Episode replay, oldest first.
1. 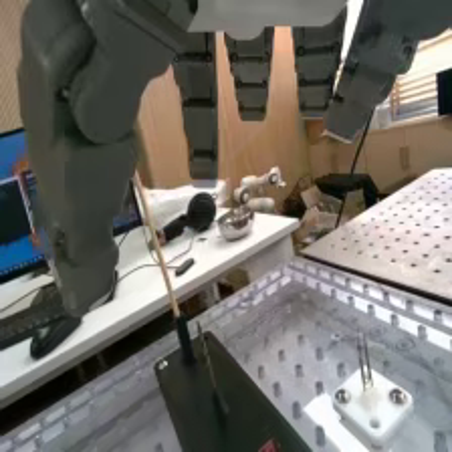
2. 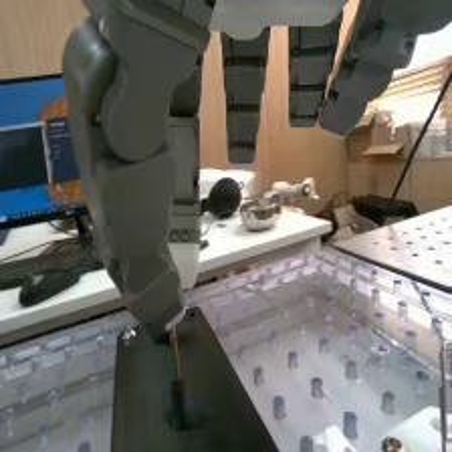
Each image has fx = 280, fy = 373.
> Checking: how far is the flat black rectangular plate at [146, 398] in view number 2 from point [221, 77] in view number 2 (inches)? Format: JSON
{"value_in": 102.6}
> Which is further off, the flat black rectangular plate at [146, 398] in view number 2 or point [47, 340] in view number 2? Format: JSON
{"value": "point [47, 340] in view number 2"}
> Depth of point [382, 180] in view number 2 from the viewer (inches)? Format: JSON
{"value_in": 110.2}
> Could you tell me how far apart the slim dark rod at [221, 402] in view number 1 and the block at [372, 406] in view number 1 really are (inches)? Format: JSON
{"value_in": 4.3}
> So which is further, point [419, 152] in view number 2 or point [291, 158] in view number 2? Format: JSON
{"value": "point [291, 158] in view number 2"}
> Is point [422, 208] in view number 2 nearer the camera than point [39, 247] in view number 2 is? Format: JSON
{"value": false}
